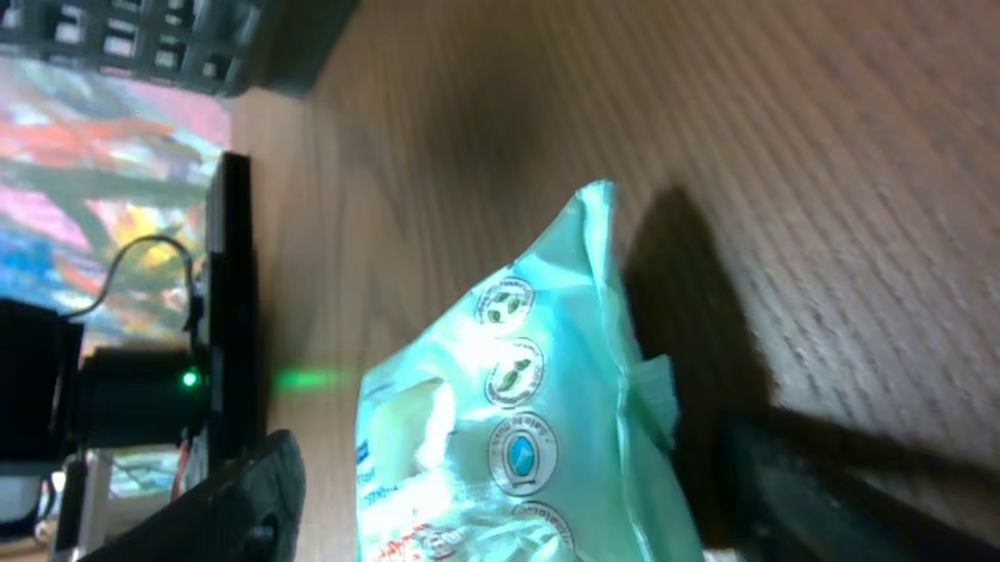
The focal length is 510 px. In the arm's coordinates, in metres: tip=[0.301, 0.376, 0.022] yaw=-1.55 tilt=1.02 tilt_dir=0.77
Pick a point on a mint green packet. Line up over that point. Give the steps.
Mint green packet: at (516, 470)
Going straight down, the gripper lands at: (505, 463)
Gap right in the image ≈ 0.002 m
Gap up in the image ≈ -0.001 m
Image right, in the arm's axes = (cos(yaw), sin(yaw)) = (cos(-1.55), sin(-1.55)) = (0.021, -1.000)
Image up, in the arm's axes = (-sin(yaw), cos(yaw)) = (1.000, 0.021)
Move = gap right * image right + gap up * image up = 0.002 * (0.021, -1.000) + (-0.001) * (1.000, 0.021) = (-0.001, -0.002) m
Target = tip + move = (0.301, 0.376) + (-0.001, -0.002) = (0.300, 0.374) m
Distance to move = sqrt((-0.001)^2 + (-0.002)^2) = 0.002 m
Lined up before moving (within 0.02 m)? 0.002 < 0.02, so yes
